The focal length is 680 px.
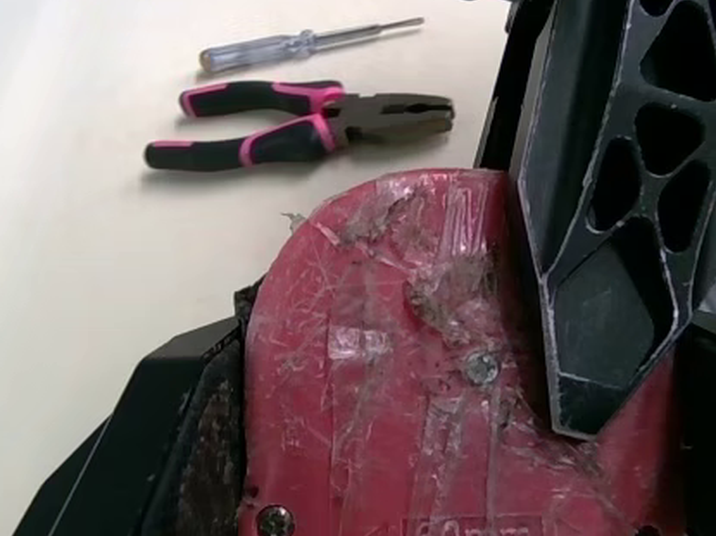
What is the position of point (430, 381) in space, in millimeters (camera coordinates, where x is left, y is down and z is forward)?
(-9, 14, 82)

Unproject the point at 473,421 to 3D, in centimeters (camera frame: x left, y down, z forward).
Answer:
(-1.4, 1.8, 8.0)

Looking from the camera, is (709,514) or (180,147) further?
(180,147)

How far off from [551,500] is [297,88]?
0.275 m

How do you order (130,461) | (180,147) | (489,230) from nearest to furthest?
(130,461) < (489,230) < (180,147)

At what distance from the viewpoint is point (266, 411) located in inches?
3.28

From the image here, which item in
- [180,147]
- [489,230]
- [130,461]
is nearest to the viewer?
[130,461]

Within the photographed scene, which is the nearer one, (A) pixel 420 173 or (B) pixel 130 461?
(B) pixel 130 461

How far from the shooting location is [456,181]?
3.50 inches

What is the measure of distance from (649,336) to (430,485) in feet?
0.102

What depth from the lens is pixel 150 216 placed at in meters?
0.317

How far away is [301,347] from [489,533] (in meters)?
0.031

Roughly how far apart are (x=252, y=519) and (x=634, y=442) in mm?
47

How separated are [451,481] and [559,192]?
0.117 ft

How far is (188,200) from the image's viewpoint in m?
0.316

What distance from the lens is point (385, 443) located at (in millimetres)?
81

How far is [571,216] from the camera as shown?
2.92 inches

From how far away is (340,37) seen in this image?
0.361m

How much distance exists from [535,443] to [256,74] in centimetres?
32.3

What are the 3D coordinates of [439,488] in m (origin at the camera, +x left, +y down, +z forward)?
(-0.010, 0.026, 0.079)

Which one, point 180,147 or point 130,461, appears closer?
point 130,461

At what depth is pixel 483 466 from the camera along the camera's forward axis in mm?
79

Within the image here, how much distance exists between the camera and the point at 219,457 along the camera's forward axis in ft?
0.256
